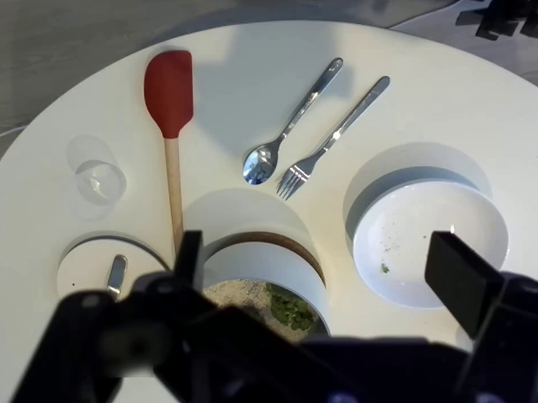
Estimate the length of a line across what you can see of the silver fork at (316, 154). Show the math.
Actual size ≈ 19.5 cm
Edge pixels: (278, 194), (389, 82)
Apparent size = √((389 − 278)² + (194 − 82)²) = 158 px
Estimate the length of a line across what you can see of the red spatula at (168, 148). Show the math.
Actual size ≈ 21.9 cm
Edge pixels: (167, 51), (170, 214)
Apparent size = √((170 − 167)² + (214 − 51)²) = 163 px
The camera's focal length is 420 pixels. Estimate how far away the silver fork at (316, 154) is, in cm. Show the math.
Depth = focal length × actual size / apparent size = 420 × 19.5 / 158 = 51.8 cm
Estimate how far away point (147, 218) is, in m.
0.617
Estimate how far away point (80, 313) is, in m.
0.102
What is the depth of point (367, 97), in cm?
49.9
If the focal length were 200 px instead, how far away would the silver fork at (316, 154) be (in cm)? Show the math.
Depth = focal length × actual size / apparent size = 200 × 19.5 / 158 = 24.7 cm
